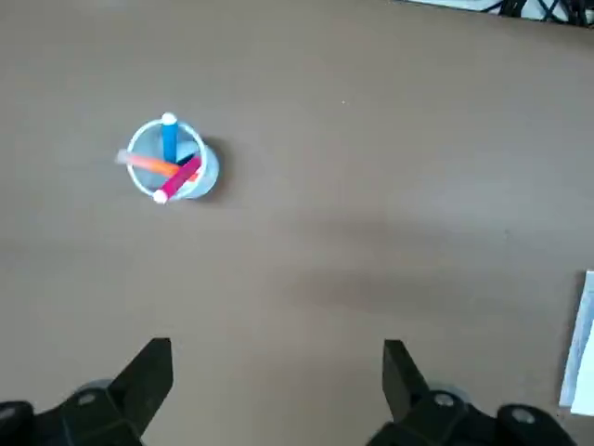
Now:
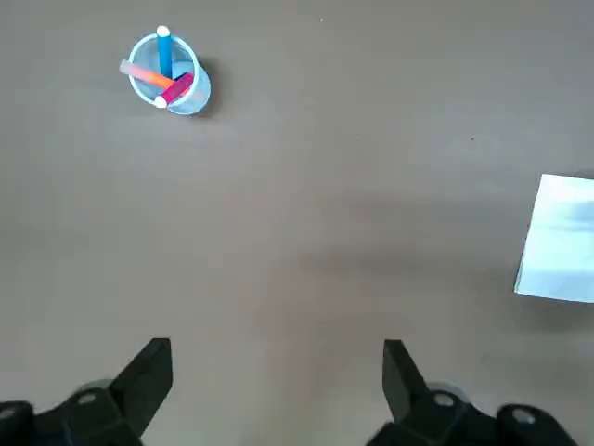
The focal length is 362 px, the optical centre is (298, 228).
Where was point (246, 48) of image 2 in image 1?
[258, 128]
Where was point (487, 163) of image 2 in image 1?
[525, 254]
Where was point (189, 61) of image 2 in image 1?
[196, 144]
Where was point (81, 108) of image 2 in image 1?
[74, 189]
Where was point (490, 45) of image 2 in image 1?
[524, 127]
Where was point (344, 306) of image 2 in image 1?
[364, 412]
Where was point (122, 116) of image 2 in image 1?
[119, 198]
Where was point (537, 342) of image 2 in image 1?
out of view
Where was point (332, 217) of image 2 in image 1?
[351, 312]
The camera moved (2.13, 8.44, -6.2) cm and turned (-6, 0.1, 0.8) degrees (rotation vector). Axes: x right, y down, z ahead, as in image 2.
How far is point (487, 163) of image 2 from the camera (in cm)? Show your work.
Same point in image 1: (525, 254)
Lens distortion: small
Without the rotation = (525, 254) rotated by (6, -0.1, -0.8) degrees = (524, 213)
Shift in y = 213 - 163 = 50 px
Pixels from centre = 213 - 228 = -15 px
Depth = (focal length × move down - pixels from centre × move ahead) / shift = (362 × 8.44 - (-15) × (-6.2)) / 50 = (3055.28 - 93) / 50 = 2962.28 / 50 = 59.2 cm
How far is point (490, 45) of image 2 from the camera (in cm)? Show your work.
Same point in image 1: (524, 127)
Lens distortion: small
Without the rotation = (524, 127) rotated by (6, -0.1, -0.8) degrees = (530, 82)
Shift in x = 530 - 490 = 40 px
Pixels from centre = 530 - 298 = 232 px
Depth = (focal length × move right - pixels from centre × move ahead) / shift = (362 × 2.13 - 232 × (-6.2)) / 40 = (771.06 - (-1438.4)) / 40 = 2209.46 / 40 = 55.2 cm
